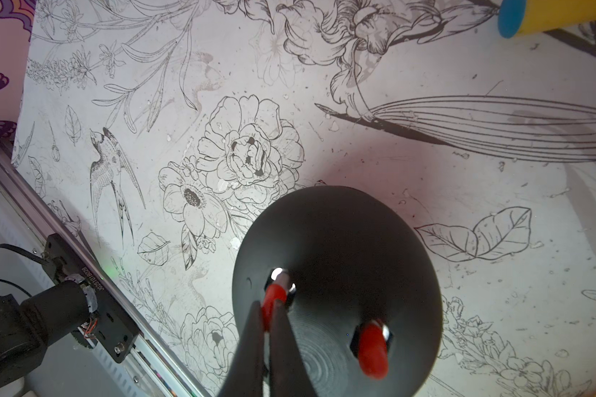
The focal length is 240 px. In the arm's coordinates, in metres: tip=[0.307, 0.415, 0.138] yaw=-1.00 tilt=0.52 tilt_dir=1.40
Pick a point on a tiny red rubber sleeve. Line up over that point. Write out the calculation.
Tiny red rubber sleeve: at (373, 360)
Spot straight below the gripper: (323, 222)
Error right in the image ≈ 0.039 m
Error up in the image ≈ -0.008 m
Image right, in the arm's axes = (cos(yaw), sin(yaw)) = (cos(-1.00), sin(-1.00)) = (0.540, -0.841)
Image up, in the arm's axes = (-sin(yaw), cos(yaw)) = (0.841, 0.540)
Move = error right × image right + error up × image up = 0.039 × (0.540, -0.841) + (-0.008) × (0.841, 0.540) = (0.014, -0.037) m
Goal = tip + move = (0.307, 0.415) + (0.014, -0.037) = (0.321, 0.378) m
Length of the move = √(0.014² + (-0.037)²) = 0.040 m
Already lined up (within 0.02 m)? 0.040 ≥ 0.02, so no
